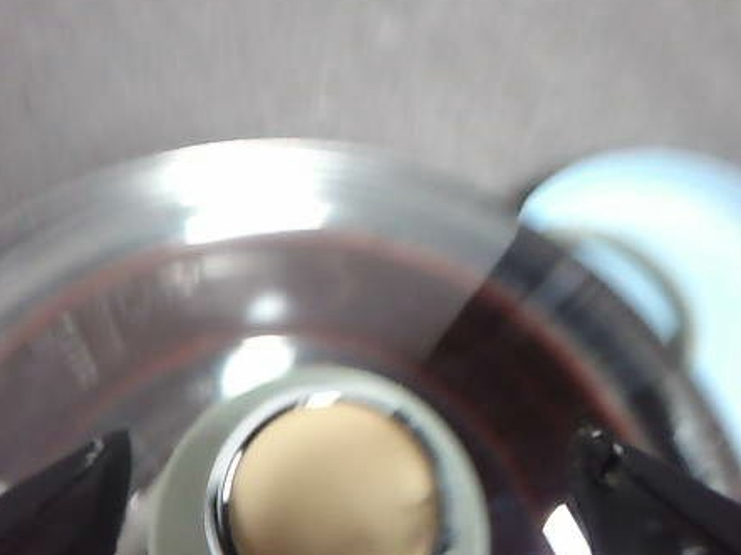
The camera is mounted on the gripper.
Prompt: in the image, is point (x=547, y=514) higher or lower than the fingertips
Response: In the image, point (x=547, y=514) appears lower than the fingertips.

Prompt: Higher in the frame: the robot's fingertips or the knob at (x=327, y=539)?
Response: The robot's fingertips are higher in the frame.

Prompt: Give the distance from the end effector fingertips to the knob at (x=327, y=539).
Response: I'd put it at 15 millimetres.

